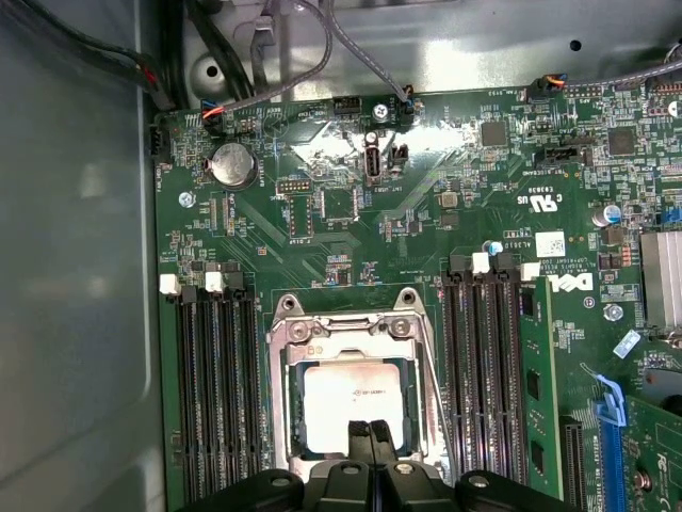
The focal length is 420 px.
Planning a pinch grasp on the round coin battery: how wide is it? Answer in centimetres. No need to be exact. Tell me briefly.
2cm, roughly.
How much is the distance from the green circuit board at x=341, y=228 to the cpu cover at x=279, y=357? Answer in centimetres. No need to be exact. Tell me briefly.
~7cm
